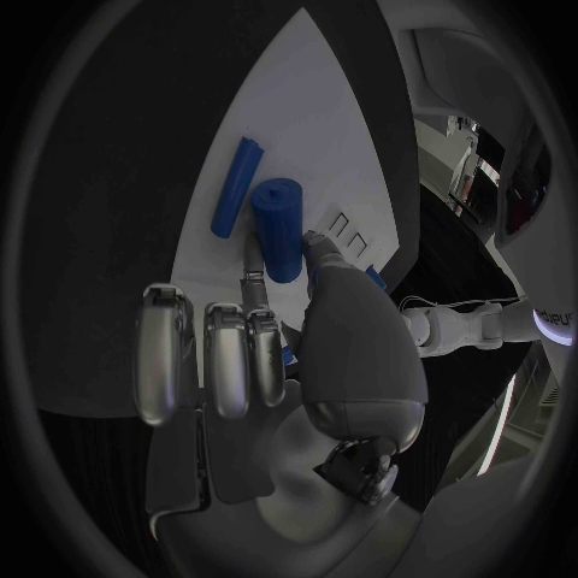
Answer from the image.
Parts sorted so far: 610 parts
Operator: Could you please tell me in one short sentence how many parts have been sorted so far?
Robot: So far, 610 parts have been sorted.
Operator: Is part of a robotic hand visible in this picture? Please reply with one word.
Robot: Yes
Operator: how far away is the point near (235, 187) from the camera in this shot
Answer in mm. Just the number.
Robot: 82
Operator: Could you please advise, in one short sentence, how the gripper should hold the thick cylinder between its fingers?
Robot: Grip it gently but firmly around its curved sides so that it doesn't slip or roll away.
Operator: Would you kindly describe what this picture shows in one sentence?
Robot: A robotic hand with metallic and dark grey fingers reaches around a thick blue cylinder on a white surface, with another long blue piece lying nearby and parts of a white robot at the right.
